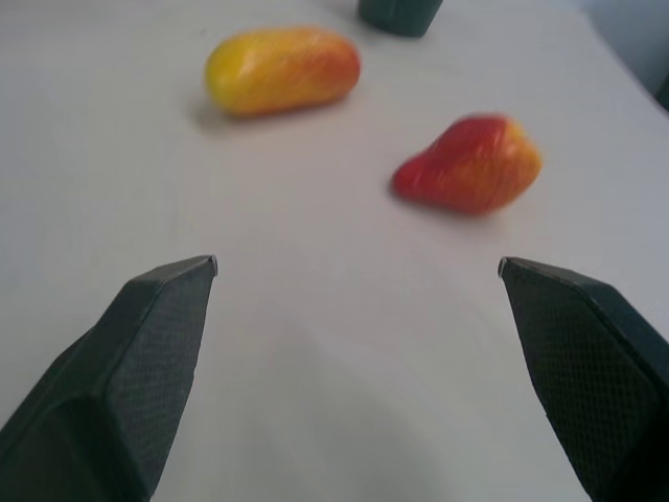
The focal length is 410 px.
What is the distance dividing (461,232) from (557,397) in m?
0.159

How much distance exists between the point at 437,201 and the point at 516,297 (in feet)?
0.468

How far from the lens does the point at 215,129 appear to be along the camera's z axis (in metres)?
0.256

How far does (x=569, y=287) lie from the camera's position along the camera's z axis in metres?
0.073

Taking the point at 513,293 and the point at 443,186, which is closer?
the point at 513,293

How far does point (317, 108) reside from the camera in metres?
0.294

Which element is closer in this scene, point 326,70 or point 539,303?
point 539,303

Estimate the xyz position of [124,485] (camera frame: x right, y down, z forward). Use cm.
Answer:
(-3.0, 3.4, 5.9)

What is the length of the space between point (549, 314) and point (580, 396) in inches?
0.64

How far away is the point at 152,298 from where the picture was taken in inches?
2.68

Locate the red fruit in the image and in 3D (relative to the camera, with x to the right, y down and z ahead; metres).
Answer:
[470,163], at (0.074, -0.045, 0.213)

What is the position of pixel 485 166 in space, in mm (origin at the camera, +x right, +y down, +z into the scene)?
(81, -43, 211)

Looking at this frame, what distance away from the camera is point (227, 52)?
0.223 metres

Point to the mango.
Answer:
(283, 70)

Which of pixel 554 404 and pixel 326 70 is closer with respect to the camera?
pixel 554 404

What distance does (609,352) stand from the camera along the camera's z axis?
63mm

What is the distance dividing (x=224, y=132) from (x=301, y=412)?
188 millimetres

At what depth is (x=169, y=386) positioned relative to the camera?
0.236ft

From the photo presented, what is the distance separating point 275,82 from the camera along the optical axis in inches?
9.29
